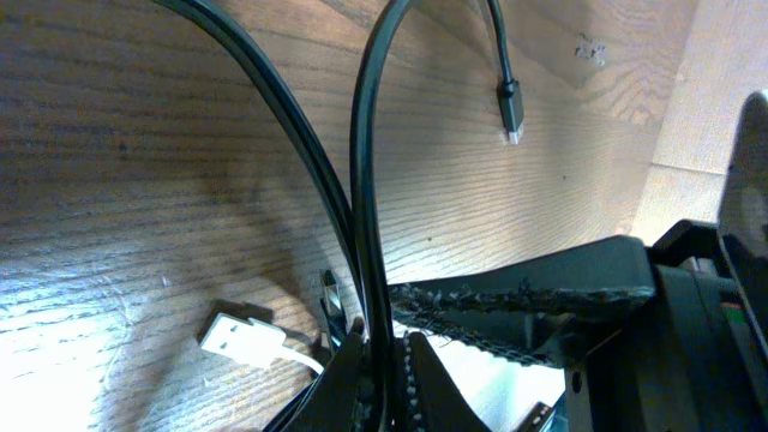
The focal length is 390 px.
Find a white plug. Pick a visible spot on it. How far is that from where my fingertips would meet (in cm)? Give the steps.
Where the fingertips would meet: at (382, 354), depth ≈ 9.5 cm
White plug: at (238, 340), depth ≈ 13.3 cm
Forward = object depth - fingertip depth = 13.3 - 9.5 = 3.8 cm
Right of the fingertips ≈ -5.0 cm
Down from the fingertips ≈ 0.9 cm
Total distance = sqrt(forward^2 + right^2 + down^2) = sqrt(3.8^2 + (-5.0)^2 + 0.9^2) = 6.3 cm
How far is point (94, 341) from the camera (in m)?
0.099
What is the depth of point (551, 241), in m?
0.382
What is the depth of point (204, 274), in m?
0.117
